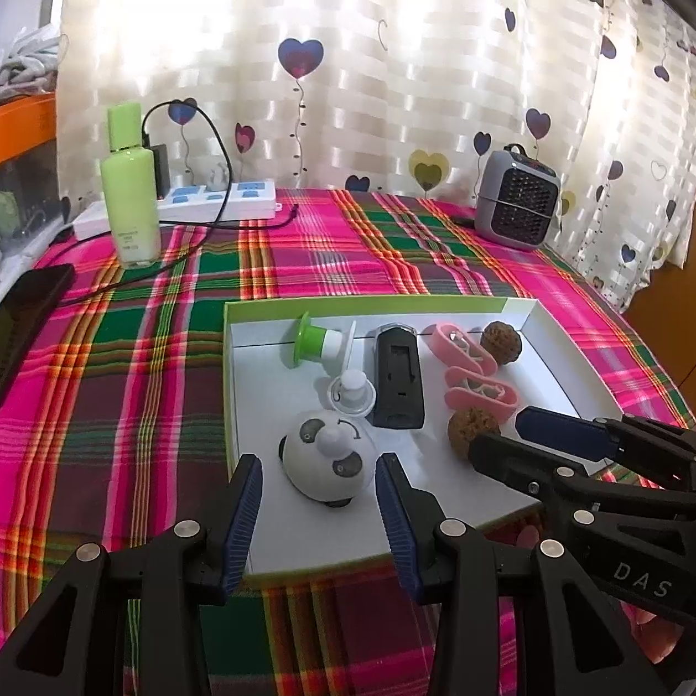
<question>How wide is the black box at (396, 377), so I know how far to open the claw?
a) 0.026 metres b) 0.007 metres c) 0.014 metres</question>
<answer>a) 0.026 metres</answer>
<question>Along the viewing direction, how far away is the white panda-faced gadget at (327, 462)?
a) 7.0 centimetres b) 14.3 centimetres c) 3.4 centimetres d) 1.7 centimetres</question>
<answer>b) 14.3 centimetres</answer>
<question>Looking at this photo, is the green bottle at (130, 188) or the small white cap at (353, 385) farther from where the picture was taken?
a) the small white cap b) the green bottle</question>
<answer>b) the green bottle</answer>
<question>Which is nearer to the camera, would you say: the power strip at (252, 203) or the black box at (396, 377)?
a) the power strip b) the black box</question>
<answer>b) the black box</answer>
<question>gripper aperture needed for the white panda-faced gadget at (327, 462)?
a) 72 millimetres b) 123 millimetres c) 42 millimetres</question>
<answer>c) 42 millimetres</answer>
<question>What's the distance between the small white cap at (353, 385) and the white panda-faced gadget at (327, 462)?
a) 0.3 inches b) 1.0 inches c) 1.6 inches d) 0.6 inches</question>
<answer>c) 1.6 inches</answer>
